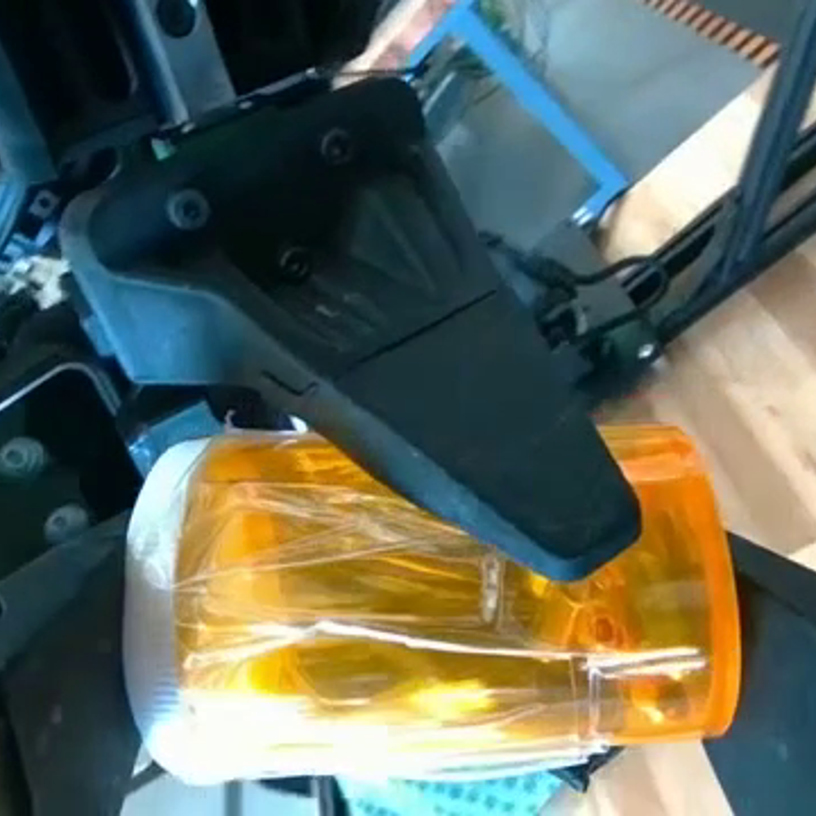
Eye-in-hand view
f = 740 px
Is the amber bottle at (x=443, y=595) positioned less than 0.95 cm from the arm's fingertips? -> No.
